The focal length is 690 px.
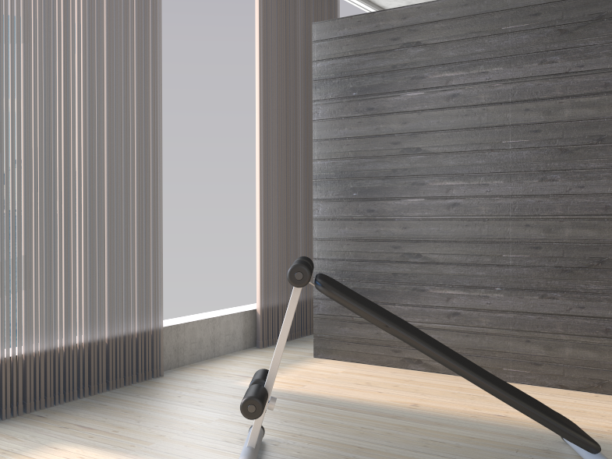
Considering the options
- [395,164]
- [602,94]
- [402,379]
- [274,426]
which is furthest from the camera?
[395,164]

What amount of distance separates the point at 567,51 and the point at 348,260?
1.72m

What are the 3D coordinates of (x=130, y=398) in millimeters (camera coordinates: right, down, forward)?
(-876, 844, 3467)

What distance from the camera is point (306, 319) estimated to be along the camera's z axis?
5237 mm

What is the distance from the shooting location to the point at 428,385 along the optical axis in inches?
146

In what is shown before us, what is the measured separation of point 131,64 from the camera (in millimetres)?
3728

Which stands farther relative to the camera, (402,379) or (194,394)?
(402,379)

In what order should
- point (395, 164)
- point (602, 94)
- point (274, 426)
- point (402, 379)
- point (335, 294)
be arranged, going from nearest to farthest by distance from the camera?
point (335, 294)
point (274, 426)
point (602, 94)
point (402, 379)
point (395, 164)

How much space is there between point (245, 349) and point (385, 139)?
172 cm

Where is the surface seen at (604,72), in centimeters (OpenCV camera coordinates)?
(150, -79, 347)

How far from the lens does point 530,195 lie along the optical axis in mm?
3689

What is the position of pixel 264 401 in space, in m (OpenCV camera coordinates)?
(-0.14, 0.60, 2.40)

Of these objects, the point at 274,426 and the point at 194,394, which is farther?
the point at 194,394

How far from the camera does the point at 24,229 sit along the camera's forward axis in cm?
321

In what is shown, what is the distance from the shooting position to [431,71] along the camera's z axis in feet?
13.0

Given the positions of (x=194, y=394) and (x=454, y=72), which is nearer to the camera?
(x=194, y=394)

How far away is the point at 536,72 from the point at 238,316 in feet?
7.90

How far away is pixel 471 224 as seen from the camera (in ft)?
12.7

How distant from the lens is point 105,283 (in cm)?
364

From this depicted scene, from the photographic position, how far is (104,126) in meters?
3.63

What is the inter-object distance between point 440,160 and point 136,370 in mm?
2066

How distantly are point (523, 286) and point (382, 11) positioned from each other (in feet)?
5.94

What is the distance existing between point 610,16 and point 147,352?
300 cm
